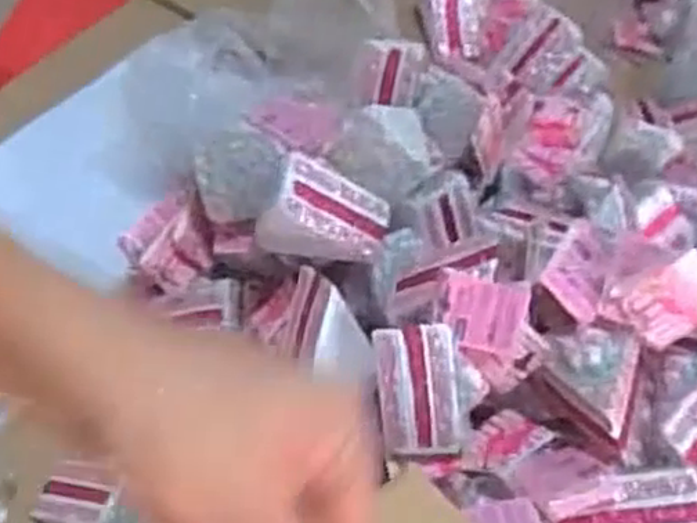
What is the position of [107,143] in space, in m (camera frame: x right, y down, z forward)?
(-0.211, -0.103, 0.830)

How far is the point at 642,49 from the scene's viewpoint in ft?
3.41

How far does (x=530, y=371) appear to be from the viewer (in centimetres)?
62.1

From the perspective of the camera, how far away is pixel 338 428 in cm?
32.0

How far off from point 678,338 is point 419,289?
0.16 meters

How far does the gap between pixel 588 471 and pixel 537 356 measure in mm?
77

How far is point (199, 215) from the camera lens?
737 millimetres

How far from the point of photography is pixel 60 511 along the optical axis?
2.231 feet

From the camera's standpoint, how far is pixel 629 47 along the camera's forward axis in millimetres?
1028

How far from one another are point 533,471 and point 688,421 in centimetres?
9.5

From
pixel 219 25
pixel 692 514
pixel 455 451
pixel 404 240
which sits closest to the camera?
pixel 692 514

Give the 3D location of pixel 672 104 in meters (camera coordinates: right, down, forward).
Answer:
(0.307, -0.149, 0.957)

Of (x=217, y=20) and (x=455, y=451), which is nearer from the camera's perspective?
(x=455, y=451)

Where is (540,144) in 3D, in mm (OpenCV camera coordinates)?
(152, -93, 793)

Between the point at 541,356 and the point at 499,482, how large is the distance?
8.3 centimetres

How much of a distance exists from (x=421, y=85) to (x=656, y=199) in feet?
0.72

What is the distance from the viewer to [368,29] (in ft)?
2.80

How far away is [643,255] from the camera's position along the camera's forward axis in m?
0.60

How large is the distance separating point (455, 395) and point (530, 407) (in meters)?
0.08

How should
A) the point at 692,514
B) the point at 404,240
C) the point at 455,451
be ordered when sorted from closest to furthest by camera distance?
the point at 692,514, the point at 455,451, the point at 404,240

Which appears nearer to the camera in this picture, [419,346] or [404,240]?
[419,346]

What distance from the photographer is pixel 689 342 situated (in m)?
0.63

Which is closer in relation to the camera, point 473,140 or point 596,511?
point 596,511
